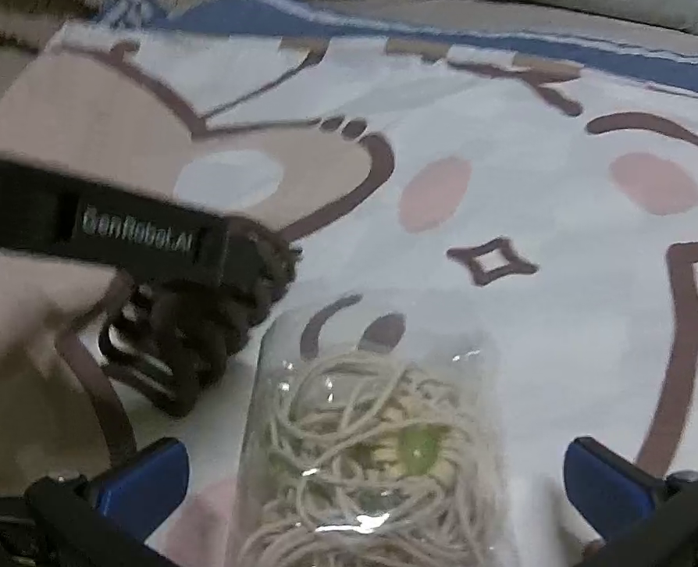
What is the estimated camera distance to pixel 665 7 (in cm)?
40.1

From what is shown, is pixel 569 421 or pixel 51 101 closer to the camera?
pixel 569 421

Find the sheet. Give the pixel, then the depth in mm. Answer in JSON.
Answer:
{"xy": [603, 241], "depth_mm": 229}

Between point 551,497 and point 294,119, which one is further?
point 294,119

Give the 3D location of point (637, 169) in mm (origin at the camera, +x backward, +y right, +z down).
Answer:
(-253, 139, -56)

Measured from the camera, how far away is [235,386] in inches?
8.51

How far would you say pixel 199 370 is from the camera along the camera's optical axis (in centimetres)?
21.3

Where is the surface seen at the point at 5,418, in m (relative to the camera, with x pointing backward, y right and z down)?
(-0.222, -0.154, 0.058)

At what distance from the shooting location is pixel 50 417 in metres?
0.22

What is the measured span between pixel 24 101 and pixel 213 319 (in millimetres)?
308

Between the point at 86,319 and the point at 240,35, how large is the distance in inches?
9.63

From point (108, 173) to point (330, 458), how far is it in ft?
0.86

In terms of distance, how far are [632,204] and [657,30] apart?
265 millimetres

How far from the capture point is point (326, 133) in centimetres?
31.2

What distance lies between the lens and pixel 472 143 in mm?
281

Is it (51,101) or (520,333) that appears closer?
(520,333)

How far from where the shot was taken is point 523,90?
11.81 inches

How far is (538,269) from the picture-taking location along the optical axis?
0.23 m
